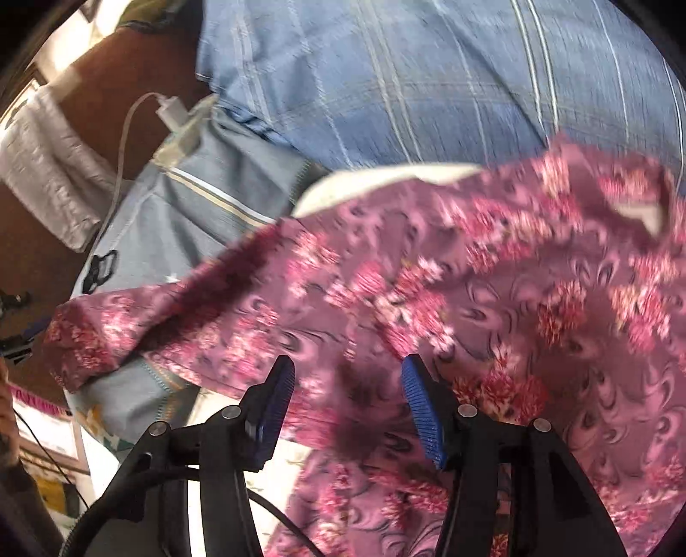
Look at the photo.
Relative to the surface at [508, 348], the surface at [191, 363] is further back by 7cm.
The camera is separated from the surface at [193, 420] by 21cm.
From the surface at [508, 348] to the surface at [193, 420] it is 27cm.
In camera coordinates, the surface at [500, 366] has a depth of 13cm.
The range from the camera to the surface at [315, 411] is 15cm.
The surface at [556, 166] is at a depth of 13cm.
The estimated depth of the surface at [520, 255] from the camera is 15cm.
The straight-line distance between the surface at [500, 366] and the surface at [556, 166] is 15cm.
